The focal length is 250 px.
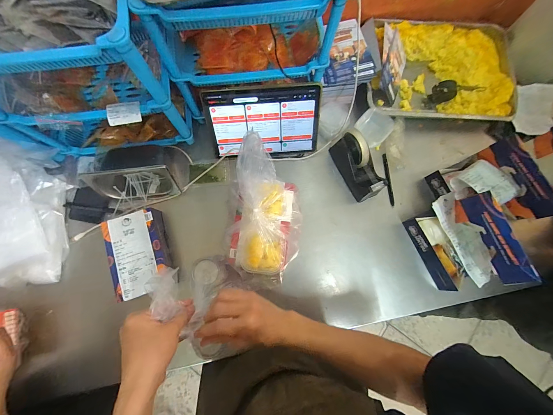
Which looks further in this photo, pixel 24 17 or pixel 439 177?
pixel 439 177

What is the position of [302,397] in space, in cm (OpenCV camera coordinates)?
(3.5, 26.0, 33.7)

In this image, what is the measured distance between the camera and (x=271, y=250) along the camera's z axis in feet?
1.42

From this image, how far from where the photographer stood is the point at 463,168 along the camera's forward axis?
564 millimetres

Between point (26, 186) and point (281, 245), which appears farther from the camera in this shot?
point (26, 186)

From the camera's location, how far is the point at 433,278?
57.7 cm

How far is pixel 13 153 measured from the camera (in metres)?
0.50

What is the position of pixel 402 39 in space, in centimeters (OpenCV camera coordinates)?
(32.9, -43.8, 64.4)

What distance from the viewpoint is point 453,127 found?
63.0 cm

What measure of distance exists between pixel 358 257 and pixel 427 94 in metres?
0.47

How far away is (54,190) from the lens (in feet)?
1.85

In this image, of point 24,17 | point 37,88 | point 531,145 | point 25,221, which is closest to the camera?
point 24,17

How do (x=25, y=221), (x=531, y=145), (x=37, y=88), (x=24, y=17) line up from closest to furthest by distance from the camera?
(x=24, y=17), (x=37, y=88), (x=25, y=221), (x=531, y=145)

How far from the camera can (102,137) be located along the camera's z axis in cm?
57.8

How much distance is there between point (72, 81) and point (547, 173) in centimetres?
103.8

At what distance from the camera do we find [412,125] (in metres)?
0.62

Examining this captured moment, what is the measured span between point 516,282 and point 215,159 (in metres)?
0.66

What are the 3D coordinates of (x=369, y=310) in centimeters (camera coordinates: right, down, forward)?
(21.5, 23.8, 57.1)

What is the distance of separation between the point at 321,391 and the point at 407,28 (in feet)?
2.67

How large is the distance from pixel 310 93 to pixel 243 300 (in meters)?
0.42

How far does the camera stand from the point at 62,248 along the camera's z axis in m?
0.55

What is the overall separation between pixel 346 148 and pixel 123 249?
537 mm
